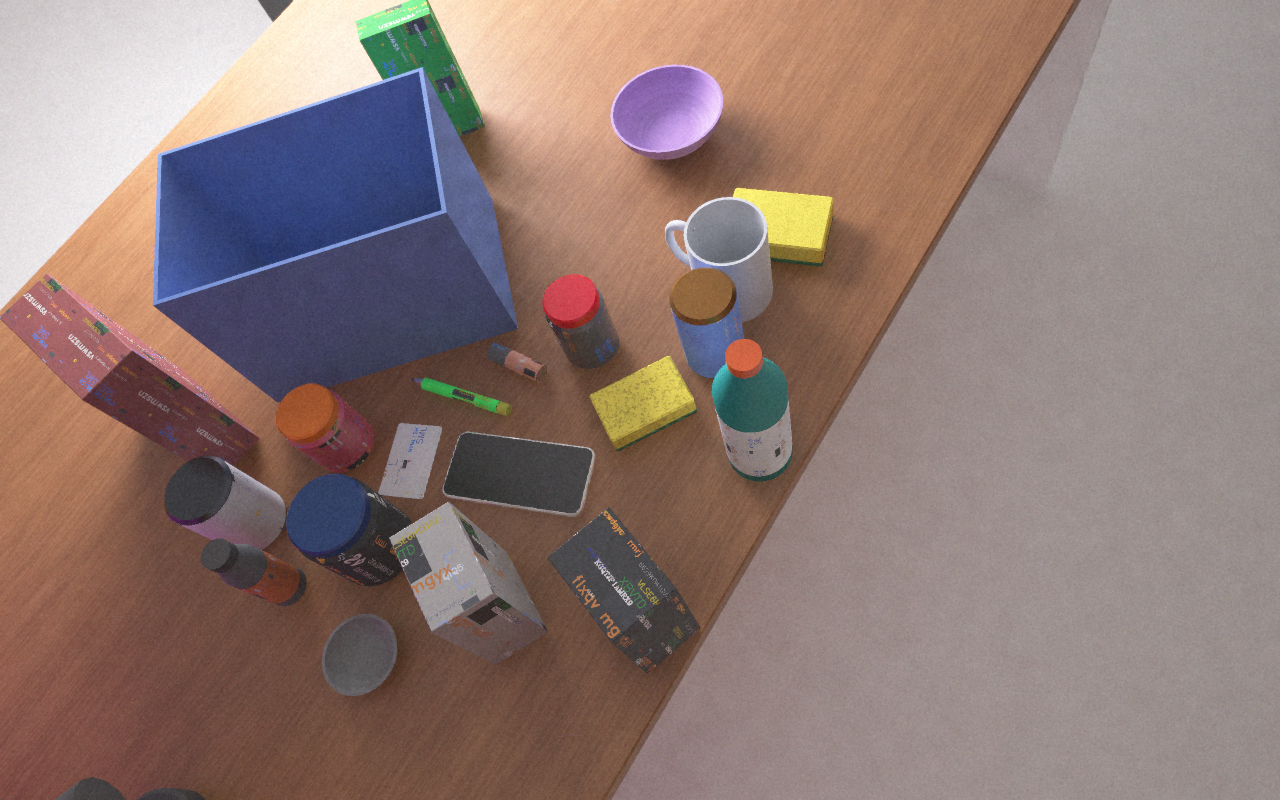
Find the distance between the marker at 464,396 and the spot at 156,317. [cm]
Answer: 46.5
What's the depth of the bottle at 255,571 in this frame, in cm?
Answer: 85.7
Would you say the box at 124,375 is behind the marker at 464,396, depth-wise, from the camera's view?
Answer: Nope
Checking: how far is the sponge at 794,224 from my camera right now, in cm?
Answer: 98.1
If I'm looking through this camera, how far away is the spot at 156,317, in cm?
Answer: 114.1
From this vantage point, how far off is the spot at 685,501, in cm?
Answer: 90.1
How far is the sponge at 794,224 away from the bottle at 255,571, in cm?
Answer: 66.3
